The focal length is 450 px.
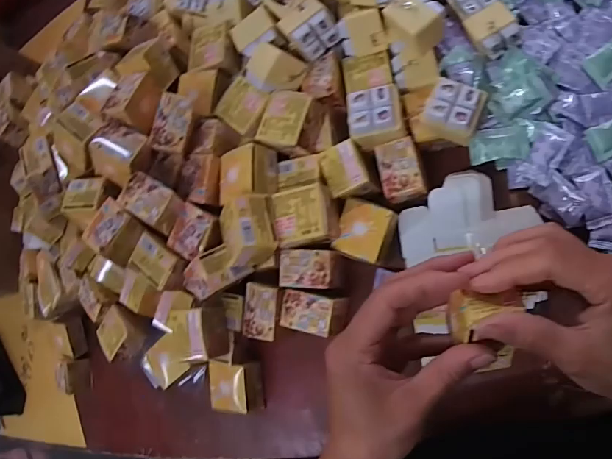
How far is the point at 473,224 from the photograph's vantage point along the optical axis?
1.193ft

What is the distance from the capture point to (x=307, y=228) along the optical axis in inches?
15.09

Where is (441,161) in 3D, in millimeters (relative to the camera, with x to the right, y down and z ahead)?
(126, -65, 408)

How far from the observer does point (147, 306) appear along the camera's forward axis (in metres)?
0.45

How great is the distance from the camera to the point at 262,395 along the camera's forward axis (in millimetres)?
457

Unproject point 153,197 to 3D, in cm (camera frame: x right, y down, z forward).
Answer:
(-13.7, -2.8, 38.5)

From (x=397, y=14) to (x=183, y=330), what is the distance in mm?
332

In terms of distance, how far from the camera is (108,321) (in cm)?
48.6

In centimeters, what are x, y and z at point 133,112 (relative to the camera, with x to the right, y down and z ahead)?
(-16.6, -10.5, 38.9)

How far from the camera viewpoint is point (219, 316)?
0.42 metres

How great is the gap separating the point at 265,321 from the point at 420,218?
171 millimetres

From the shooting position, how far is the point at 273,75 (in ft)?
1.34

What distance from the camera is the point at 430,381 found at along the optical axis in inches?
9.52

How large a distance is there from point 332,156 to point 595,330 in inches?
10.59

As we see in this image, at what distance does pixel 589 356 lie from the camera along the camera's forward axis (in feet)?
0.67

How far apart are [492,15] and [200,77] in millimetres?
291
